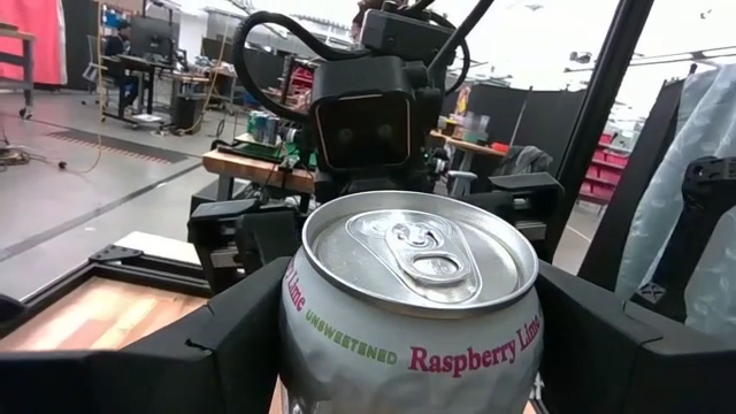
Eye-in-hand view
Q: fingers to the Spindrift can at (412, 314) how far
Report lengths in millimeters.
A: 38 mm.
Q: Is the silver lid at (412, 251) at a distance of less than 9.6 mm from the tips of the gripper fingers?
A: No.
